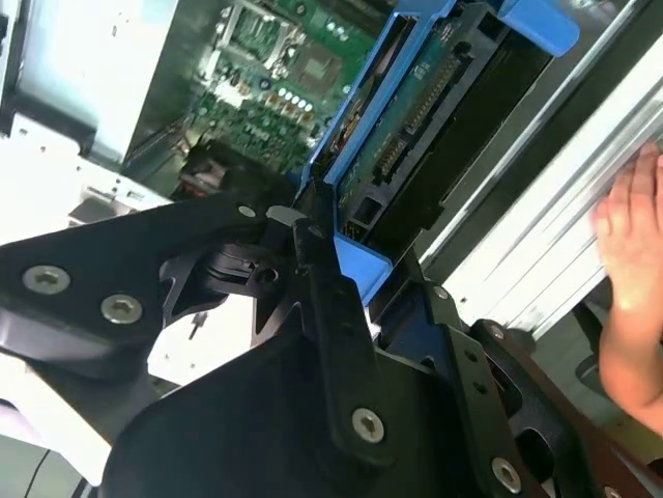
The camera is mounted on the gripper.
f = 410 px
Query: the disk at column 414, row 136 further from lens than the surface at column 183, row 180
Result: no
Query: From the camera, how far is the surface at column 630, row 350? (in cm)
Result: about 55.0 cm
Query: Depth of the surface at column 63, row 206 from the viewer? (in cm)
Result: about 49.4 cm
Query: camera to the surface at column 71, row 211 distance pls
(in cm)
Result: about 45.7 cm
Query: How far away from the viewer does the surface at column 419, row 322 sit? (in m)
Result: about 0.114 m
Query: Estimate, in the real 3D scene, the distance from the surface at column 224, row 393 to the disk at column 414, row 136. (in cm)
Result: about 8.8 cm
